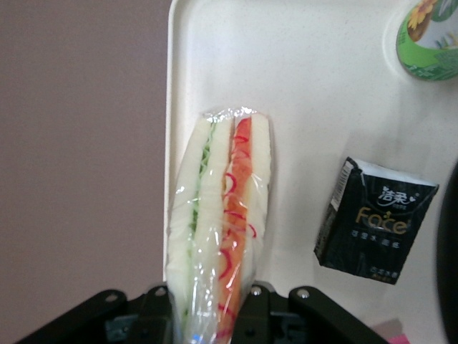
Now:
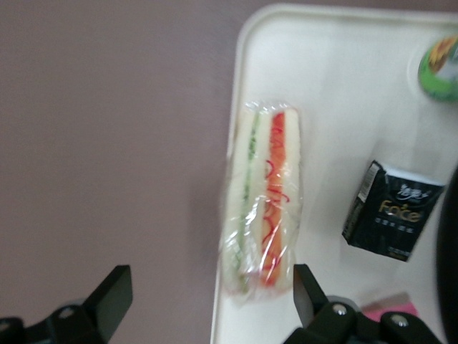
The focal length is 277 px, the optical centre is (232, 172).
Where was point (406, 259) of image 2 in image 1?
[393, 282]
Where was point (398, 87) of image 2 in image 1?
[373, 63]
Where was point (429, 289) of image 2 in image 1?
[424, 314]
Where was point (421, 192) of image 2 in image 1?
[408, 195]
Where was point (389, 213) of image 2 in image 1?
[369, 223]
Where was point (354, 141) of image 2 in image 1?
[322, 134]
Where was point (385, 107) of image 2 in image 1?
[358, 89]
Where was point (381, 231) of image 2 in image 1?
[359, 247]
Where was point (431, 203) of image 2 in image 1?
[421, 209]
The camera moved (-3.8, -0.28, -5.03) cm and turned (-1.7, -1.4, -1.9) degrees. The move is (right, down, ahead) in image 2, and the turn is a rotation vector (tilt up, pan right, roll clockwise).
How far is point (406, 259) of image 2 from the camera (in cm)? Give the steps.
Same point in image 1: (393, 282)
Lens distortion: small
Without the rotation = (393, 282) rotated by (1.7, 1.4, 1.9) degrees = (397, 279)
Disparity in y = 279 - 259 = 20 px
Pixels from centre = 279 - 172 = 107 px
Depth = (focal length * move down - pixels from centre * move ahead) / disparity = (277 * (-0.28) - 107 * (-5.03)) / 20 = (-77.56 - (-538.21)) / 20 = 460.65 / 20 = 23.0 cm
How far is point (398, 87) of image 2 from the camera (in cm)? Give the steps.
Same point in image 1: (373, 63)
Lens distortion: small
Without the rotation = (373, 63) rotated by (1.7, 1.4, 1.9) degrees = (387, 57)
Disparity in y = 57 - 87 = -30 px
Pixels from centre = 57 - 172 = -115 px
Depth = (focal length * move down - pixels from centre * move ahead) / disparity = (277 * (-0.28) - (-115) * (-5.03)) / (-30) = (-77.56 - 578.45) / (-30) = -656.01 / (-30) = 21.9 cm
